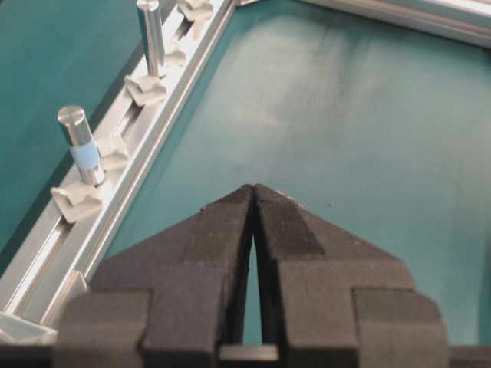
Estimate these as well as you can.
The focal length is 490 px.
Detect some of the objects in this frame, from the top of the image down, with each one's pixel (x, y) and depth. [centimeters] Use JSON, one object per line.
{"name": "silver metal cylinder", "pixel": [149, 12], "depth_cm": 26.2}
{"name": "silver metal cylinder", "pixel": [72, 119], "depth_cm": 21.7}
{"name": "aluminum rail", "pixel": [54, 263], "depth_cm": 23.6}

